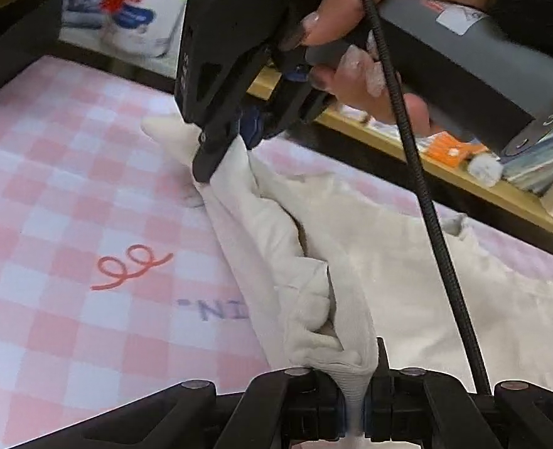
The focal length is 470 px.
(1) Estimate the extra distance from the camera to point (429, 22) compared with point (413, 382).
Solution: 0.041 meters
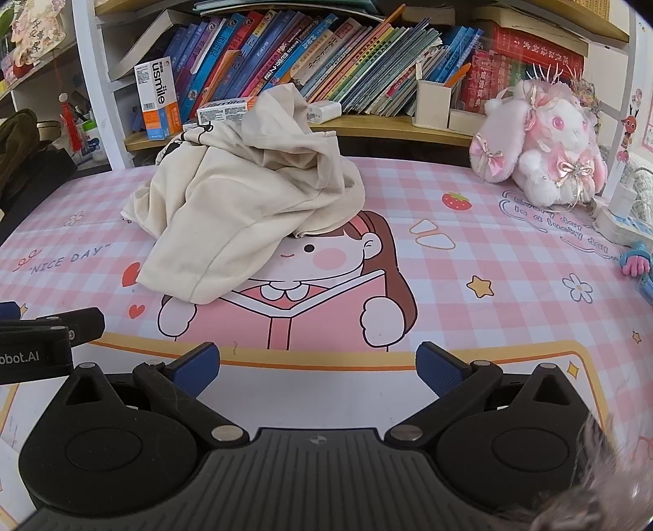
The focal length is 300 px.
(2) Estimate the extra distance from the camera to point (359, 115) compared with point (156, 270).
Solution: 0.244 meters
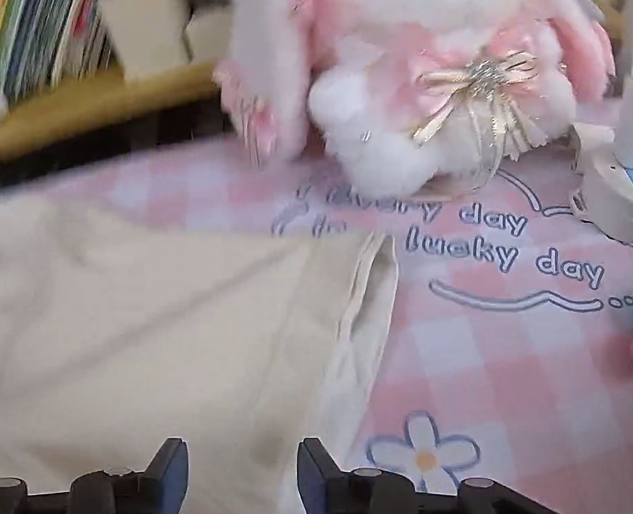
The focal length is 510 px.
(3) Estimate the extra distance from the camera to point (135, 232) compared with point (486, 442).
Solution: 0.096 meters
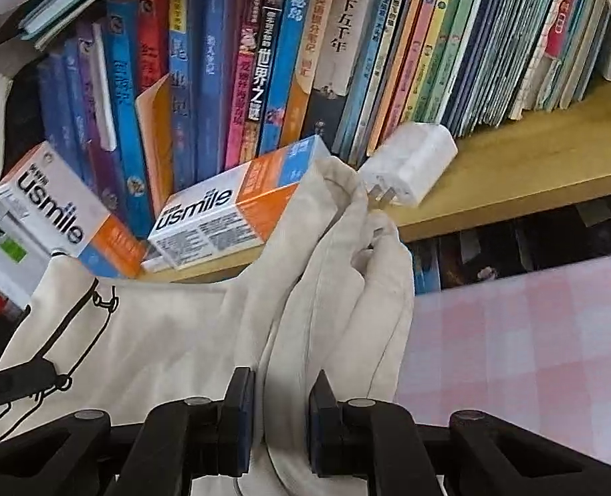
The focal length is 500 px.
(4) Estimate the extra distance from the camera to point (103, 270) compared with point (480, 296).
Solution: 0.131 meters
